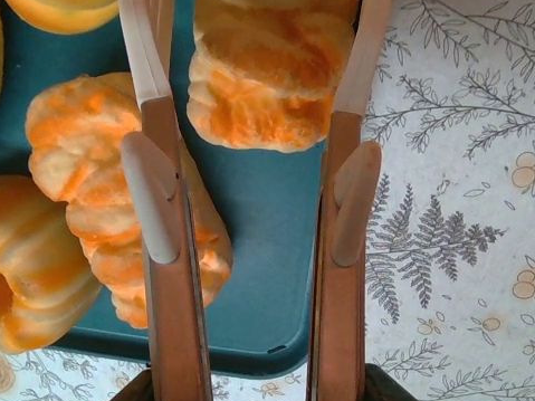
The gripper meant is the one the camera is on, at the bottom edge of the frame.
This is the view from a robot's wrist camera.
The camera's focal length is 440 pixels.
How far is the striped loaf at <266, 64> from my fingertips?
0.105 m
